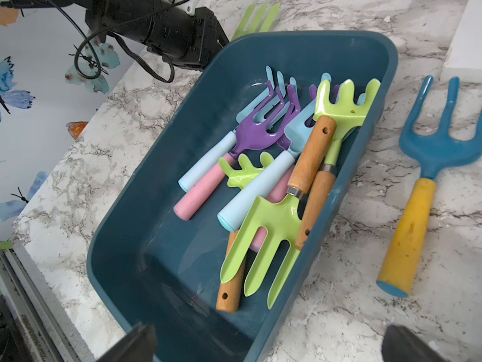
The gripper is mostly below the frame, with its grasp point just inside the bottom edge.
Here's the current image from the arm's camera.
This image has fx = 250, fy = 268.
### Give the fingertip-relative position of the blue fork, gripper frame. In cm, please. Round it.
right by 17 cm, up by 2 cm and forward by 17 cm

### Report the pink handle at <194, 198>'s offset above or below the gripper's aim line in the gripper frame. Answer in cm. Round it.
down by 5 cm

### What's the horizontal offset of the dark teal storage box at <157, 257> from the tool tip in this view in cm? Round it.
left by 14 cm

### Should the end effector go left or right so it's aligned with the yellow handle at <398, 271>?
right

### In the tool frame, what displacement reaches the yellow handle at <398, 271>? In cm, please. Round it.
right by 11 cm, down by 5 cm and forward by 9 cm

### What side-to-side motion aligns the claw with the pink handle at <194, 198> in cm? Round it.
left by 9 cm

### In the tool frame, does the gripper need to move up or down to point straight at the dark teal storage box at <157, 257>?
down

